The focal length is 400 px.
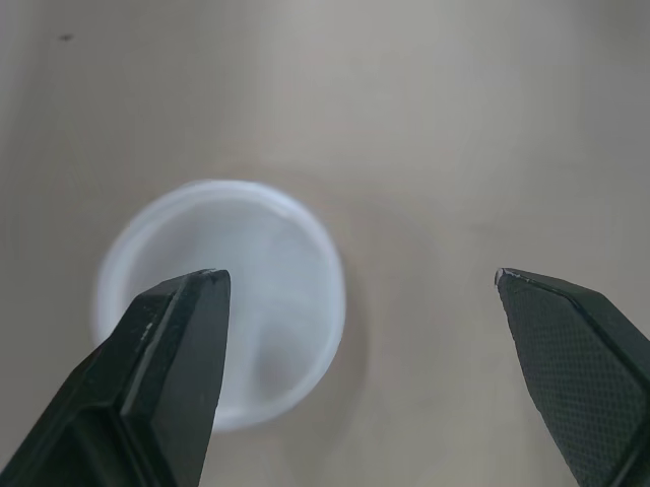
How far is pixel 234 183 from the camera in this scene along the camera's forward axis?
0.381ft

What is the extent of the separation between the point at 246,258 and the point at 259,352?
0.086ft

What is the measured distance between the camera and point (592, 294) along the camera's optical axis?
7.6 cm

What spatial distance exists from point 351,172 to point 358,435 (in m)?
0.078

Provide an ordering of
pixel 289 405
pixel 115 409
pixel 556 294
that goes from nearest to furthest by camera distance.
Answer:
pixel 115 409
pixel 556 294
pixel 289 405

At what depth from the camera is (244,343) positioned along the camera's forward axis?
0.355 ft

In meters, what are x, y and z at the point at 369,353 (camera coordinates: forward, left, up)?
(0.111, -0.012, -0.031)

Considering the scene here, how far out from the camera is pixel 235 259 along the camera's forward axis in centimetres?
11.1

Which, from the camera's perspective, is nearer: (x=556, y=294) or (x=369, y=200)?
(x=556, y=294)

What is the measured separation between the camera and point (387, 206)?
0.126 m

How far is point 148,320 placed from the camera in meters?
0.067

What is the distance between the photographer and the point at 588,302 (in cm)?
7.3

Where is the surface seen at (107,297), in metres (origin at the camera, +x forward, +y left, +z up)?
(0.101, 0.057, -0.014)

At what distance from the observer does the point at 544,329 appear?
0.081 m

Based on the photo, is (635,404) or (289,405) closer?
(635,404)

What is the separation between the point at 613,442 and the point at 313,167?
0.322ft

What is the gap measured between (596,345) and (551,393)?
1.8 centimetres

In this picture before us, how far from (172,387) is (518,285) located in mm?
77

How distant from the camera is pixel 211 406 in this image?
79 millimetres

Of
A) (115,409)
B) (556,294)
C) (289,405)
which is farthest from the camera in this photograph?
(289,405)

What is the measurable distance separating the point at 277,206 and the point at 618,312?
0.281ft

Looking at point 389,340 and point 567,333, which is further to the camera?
point 389,340

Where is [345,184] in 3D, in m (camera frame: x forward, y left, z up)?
(0.126, -0.006, 0.019)
